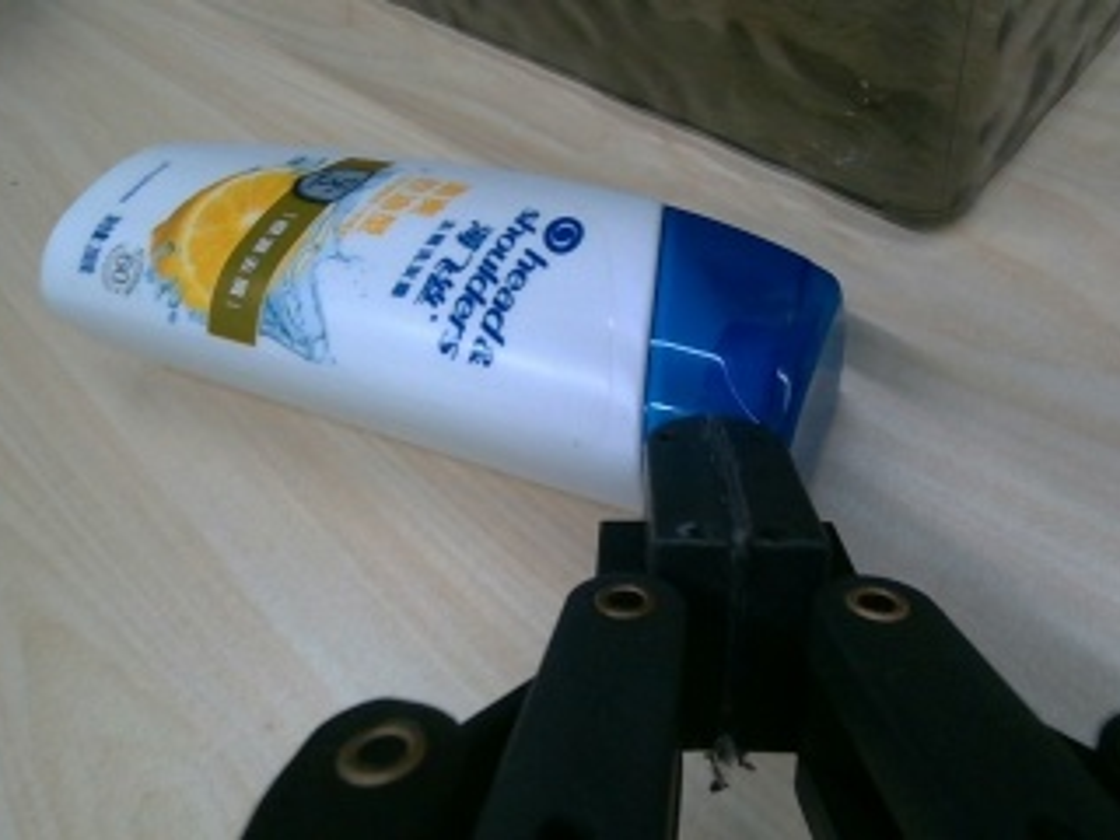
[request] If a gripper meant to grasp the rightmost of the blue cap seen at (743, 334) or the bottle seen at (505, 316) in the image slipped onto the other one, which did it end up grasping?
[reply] The bottle.
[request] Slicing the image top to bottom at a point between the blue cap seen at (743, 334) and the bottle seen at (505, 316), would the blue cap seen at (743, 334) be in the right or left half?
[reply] Right.
